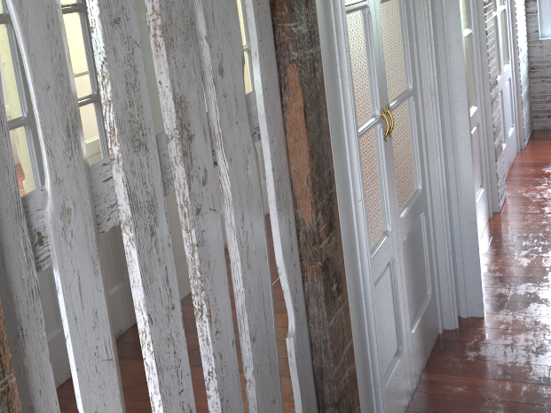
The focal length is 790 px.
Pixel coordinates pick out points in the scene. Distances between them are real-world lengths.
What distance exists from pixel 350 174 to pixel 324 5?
1.64 ft

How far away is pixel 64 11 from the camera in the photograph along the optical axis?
3479 millimetres

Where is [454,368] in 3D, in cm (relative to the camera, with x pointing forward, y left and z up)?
(331, -73, -65)

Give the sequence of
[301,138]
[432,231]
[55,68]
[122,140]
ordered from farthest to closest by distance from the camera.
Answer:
[432,231] → [301,138] → [122,140] → [55,68]

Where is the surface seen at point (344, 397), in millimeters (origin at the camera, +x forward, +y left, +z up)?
(2272, -191, -526)

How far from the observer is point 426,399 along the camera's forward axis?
3.12m

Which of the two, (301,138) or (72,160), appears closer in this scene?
(72,160)

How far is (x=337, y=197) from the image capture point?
2.22 meters

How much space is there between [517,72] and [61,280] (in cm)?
564

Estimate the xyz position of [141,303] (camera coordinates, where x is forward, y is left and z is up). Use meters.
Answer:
(1.41, 0.24, -0.17)

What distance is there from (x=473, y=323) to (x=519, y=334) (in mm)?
217

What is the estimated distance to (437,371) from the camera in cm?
330

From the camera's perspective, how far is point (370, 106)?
272 cm

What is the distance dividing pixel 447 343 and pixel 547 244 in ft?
4.15

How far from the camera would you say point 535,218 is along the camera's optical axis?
15.9 feet

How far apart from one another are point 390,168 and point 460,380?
36.7 inches

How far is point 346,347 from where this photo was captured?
90.1 inches

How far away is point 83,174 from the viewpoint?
124cm

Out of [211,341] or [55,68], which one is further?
[211,341]

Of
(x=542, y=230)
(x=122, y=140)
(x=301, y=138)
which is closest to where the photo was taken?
(x=122, y=140)

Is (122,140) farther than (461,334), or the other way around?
(461,334)

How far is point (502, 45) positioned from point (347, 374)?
4.18 m

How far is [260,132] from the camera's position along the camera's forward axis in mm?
1884
